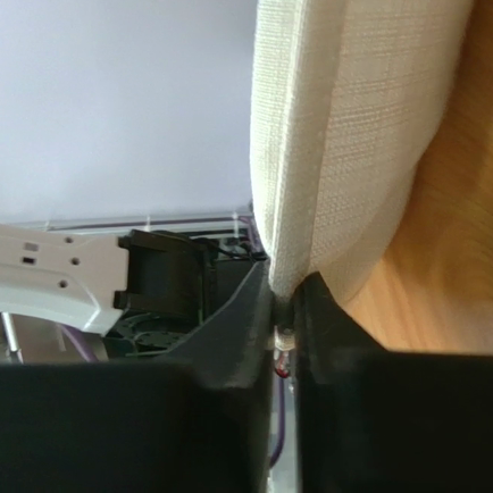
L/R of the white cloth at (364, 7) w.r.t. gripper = right
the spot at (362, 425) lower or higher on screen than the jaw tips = lower
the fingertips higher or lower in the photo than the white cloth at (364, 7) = lower
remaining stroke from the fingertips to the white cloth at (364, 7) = 1.3 cm
